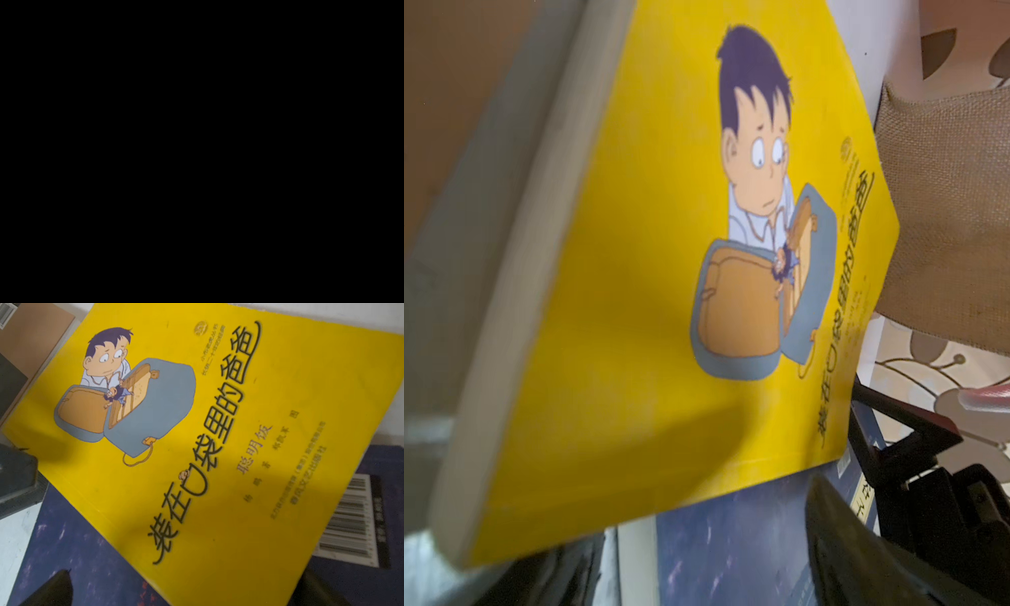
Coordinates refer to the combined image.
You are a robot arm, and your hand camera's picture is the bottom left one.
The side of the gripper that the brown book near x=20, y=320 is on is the left.
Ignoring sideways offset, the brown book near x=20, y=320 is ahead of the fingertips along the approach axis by 0.19 m.
